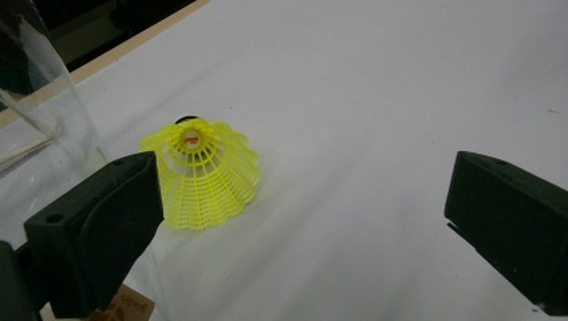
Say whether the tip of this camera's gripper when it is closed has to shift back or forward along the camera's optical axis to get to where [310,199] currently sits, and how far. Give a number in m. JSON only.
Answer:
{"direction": "forward", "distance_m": 0.049}

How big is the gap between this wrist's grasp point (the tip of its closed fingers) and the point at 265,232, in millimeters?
55

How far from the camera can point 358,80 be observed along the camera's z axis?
221 millimetres

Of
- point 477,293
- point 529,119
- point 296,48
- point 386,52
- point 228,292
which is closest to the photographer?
point 477,293

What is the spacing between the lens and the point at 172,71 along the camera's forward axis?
11.30 inches

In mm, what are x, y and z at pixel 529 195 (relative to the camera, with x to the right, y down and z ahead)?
(53, 8, 63)

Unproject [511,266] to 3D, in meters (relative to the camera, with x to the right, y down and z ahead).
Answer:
(0.053, 0.025, 0.067)

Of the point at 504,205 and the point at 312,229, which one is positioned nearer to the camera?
the point at 504,205

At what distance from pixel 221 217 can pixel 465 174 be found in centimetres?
12.6

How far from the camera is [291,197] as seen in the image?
166 mm

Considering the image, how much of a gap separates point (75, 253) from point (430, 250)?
13.4 centimetres

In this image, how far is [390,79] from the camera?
21.5 cm

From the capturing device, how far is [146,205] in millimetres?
82

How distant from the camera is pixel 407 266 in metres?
0.130

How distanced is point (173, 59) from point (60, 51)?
4.776 ft

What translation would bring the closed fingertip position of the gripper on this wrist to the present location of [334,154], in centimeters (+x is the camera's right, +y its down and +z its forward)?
(2.1, -1.1, 6.7)

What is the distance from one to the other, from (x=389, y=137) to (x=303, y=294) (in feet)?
0.349

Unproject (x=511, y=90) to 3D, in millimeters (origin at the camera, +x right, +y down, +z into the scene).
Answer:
(146, -45, 185)

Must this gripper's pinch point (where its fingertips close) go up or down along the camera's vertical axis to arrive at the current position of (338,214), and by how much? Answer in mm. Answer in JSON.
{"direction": "down", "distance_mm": 21}

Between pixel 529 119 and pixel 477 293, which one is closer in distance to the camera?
pixel 477 293

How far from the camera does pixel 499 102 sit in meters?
0.181

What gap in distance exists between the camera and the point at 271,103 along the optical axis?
0.225 metres

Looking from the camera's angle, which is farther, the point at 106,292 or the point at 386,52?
the point at 386,52

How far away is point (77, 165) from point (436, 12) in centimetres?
33.0

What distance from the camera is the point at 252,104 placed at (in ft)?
0.746

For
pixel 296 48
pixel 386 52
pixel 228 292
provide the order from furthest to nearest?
pixel 296 48 → pixel 386 52 → pixel 228 292

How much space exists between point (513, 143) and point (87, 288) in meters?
0.199
